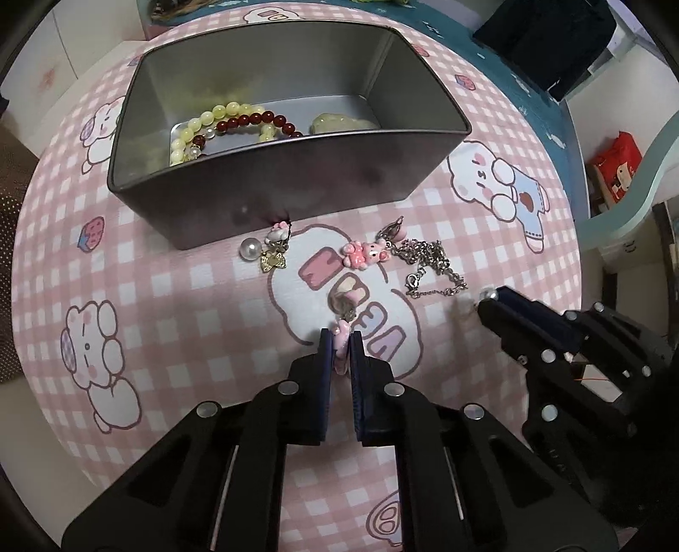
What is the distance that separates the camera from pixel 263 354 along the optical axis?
0.119 meters

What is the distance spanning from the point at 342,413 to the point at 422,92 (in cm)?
17.4

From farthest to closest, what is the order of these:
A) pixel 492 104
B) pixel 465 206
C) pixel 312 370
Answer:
1. pixel 492 104
2. pixel 465 206
3. pixel 312 370

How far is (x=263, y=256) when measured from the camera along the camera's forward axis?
12.7 centimetres

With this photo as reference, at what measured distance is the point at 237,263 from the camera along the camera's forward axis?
0.409ft

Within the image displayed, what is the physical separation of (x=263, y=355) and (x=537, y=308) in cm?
14.2

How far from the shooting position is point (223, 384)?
0.111 m

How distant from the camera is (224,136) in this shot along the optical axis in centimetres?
13.4

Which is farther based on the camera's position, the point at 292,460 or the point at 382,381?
the point at 292,460

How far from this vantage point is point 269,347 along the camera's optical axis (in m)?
0.120

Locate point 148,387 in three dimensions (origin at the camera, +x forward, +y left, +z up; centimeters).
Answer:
(10.0, 10.2, -6.1)

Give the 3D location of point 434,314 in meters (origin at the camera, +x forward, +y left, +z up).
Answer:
(0.143, -0.055, -0.024)

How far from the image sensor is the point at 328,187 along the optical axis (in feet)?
0.359

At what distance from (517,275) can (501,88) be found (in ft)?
3.512

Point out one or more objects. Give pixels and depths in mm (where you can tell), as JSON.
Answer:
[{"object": "silver chain", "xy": [432, 267]}, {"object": "rectangular grey metal tin", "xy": [296, 199], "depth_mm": 111}, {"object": "pink bunny charm", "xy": [363, 254], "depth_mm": 135}, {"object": "pearl-and-gold-bow earring", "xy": [265, 251], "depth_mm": 129}, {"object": "pale green carved stone", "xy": [339, 124], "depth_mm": 144}, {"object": "yellow-and-red bead bracelet", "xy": [229, 125]}]

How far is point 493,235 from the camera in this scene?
0.165m

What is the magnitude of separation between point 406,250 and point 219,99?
0.497ft

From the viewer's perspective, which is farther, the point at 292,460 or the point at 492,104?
the point at 492,104
